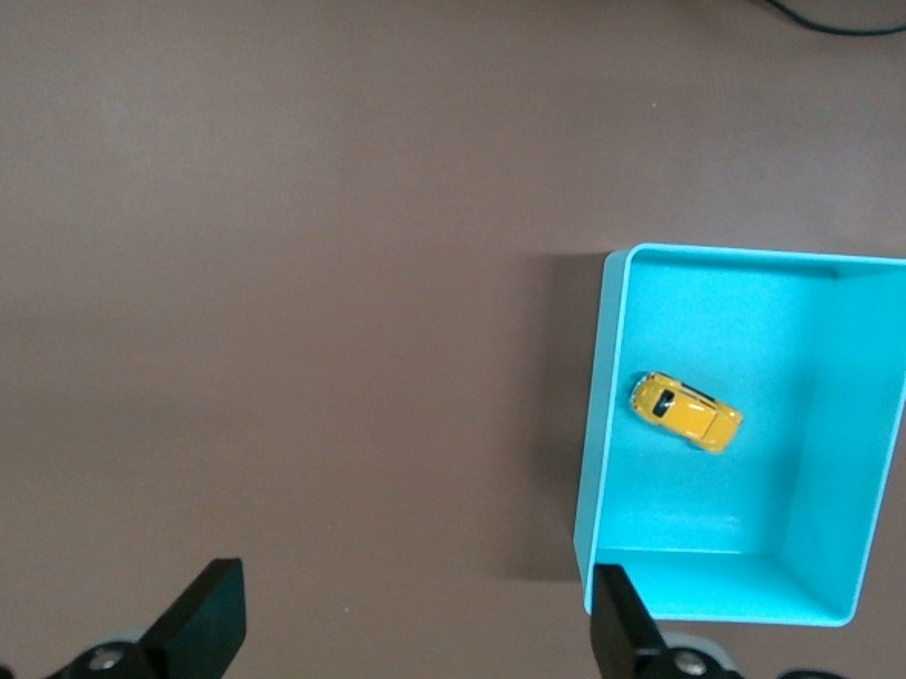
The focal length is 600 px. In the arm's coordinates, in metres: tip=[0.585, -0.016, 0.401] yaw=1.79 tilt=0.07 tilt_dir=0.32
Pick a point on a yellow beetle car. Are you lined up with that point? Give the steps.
Yellow beetle car: pixel (664, 400)
Spot straight below the gripper: (443, 345)
Error right in the image ≈ 0.202 m
Error up in the image ≈ -0.050 m
Image right, in the arm's axes = (cos(yaw), sin(yaw)) = (cos(1.79), sin(1.79)) = (-0.217, 0.976)
Image up, in the arm's axes = (-sin(yaw), cos(yaw)) = (-0.976, -0.217)
Move = error right * image right + error up * image up = 0.202 * (-0.217, 0.976) + (-0.050) * (-0.976, -0.217) = (0.005, 0.208) m
Target = tip + move = (0.585, -0.016) + (0.005, 0.208) = (0.590, 0.192) m
Length of the move = sqrt(0.005^2 + 0.208^2) = 0.208 m
Lined up (within 0.02 m)? 0.208 >= 0.02, so no
